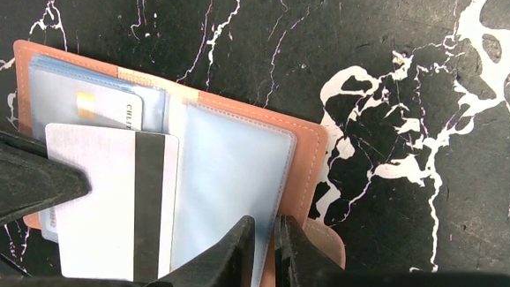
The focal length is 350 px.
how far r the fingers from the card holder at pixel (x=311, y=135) 1.6 in
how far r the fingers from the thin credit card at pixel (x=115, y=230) 3.2 in
